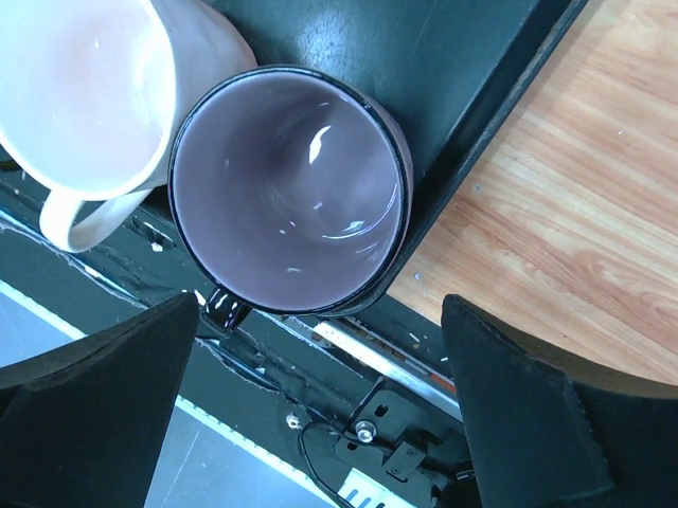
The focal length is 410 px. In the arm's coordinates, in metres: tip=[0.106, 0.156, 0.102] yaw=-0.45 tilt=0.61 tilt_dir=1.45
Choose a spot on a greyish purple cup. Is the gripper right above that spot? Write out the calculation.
Greyish purple cup: pixel (290, 166)
Spot straight below the gripper: (324, 295)
Offset right in the picture ~ -0.035 m
Offset up in the picture ~ 0.042 m
Picture right, in the arm's axes = (cos(yaw), sin(yaw)) = (cos(-0.45), sin(-0.45)) = (0.900, -0.435)
Picture up, in the arm's axes = (-sin(yaw), cos(yaw)) = (0.435, 0.900)
Move = offset right * picture right + offset up * picture up = -0.035 * (0.900, -0.435) + 0.042 * (0.435, 0.900) = (-0.013, 0.053) m
Goal = tip + move = (0.106, 0.156) + (-0.013, 0.053) = (0.093, 0.209) m
Length of the move = sqrt((-0.013)**2 + 0.053**2) = 0.055 m
Lined up (within 0.02 m)? 0.055 >= 0.02, so no
